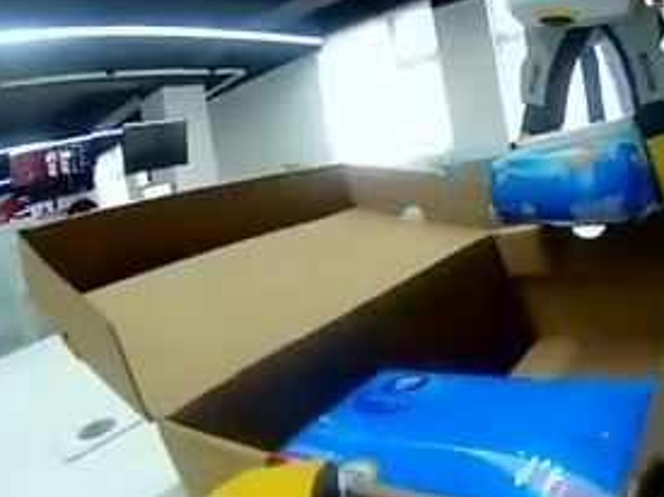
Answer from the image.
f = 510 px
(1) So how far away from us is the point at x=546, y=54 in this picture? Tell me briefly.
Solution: Along the camera's viewing axis, the point at x=546, y=54 is 32.6 centimeters out.
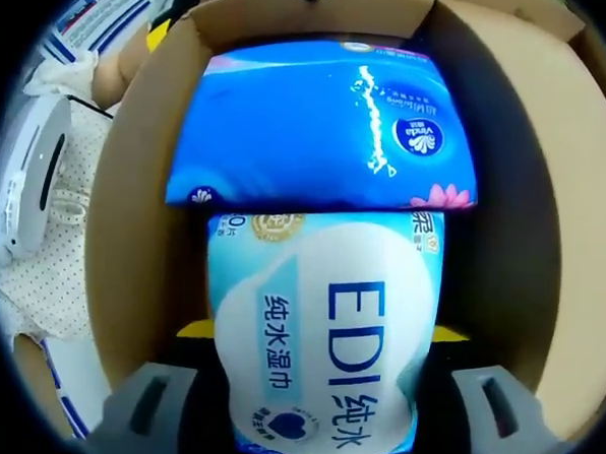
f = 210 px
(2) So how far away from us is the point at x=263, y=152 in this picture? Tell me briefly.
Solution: Along the camera's viewing axis, the point at x=263, y=152 is 7.4 centimeters out.
